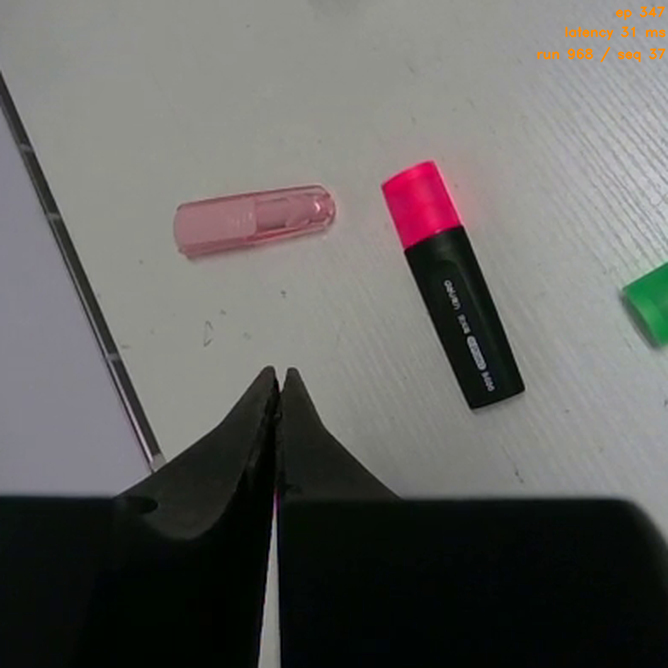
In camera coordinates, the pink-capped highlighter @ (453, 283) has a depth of 0.274 meters.
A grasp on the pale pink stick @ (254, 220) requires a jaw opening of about 0.027 meters.
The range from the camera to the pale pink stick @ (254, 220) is 0.321 meters.
